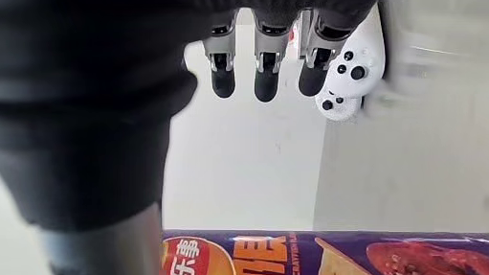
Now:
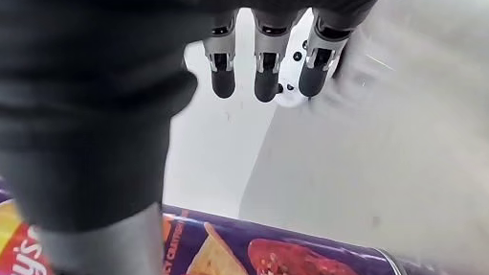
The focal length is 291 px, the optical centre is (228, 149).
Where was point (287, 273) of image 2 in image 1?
[417, 271]
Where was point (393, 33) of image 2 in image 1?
[438, 19]
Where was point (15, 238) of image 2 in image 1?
out of view
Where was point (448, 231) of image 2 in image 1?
out of view
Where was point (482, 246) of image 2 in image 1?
out of view
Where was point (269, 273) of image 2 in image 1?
out of view
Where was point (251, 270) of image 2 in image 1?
out of view
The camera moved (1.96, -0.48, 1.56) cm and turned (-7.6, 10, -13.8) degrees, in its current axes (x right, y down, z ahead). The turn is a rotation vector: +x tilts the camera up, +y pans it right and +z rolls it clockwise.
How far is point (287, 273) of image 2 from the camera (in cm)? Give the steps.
Same point in image 1: (417, 271)
Lens distortion: small
Without the rotation = (417, 271) rotated by (7.6, -10, 13.8) degrees = (320, 250)
Disparity in x = 320 - 287 = 33 px
Pixels from centre = 320 - 228 = 92 px
Depth = (focal length · move right - pixels from centre · move ahead) / disparity = (291 · 1.96 - 92 · 1.56) / 33 = (570.36 - 143.52) / 33 = 426.84 / 33 = 12.9 cm
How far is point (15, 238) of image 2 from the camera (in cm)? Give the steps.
Same point in image 1: out of view, so can't triangulate
Estimated depth ≈ 11.7 cm
